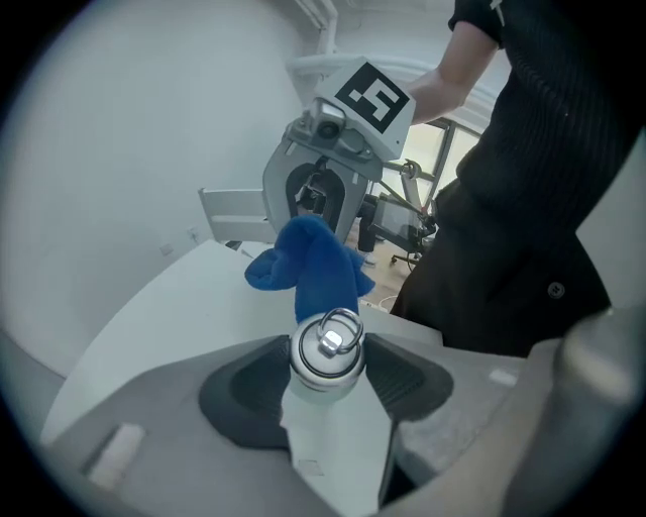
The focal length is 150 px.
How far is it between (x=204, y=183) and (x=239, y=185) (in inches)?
15.40

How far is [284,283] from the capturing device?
12.3 cm

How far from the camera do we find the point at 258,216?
539 mm

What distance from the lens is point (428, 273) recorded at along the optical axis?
0.264 metres

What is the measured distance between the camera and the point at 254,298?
0.251 meters

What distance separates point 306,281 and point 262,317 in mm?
152

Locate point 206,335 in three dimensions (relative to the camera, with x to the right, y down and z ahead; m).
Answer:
(-0.183, 0.117, 0.185)

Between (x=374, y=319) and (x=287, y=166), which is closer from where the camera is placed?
(x=287, y=166)

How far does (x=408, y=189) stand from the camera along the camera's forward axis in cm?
111.2

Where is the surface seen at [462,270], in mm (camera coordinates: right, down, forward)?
(211, 15, 185)

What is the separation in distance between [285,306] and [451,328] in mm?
292

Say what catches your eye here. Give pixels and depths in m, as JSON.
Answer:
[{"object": "bottle", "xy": [326, 348], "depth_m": 0.092}]

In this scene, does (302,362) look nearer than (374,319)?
Yes

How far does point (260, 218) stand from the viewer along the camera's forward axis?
0.544 meters

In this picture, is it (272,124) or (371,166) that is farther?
(272,124)

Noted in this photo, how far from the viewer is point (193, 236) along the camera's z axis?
100.2cm

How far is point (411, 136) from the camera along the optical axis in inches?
64.94

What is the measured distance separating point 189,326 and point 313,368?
0.236 m
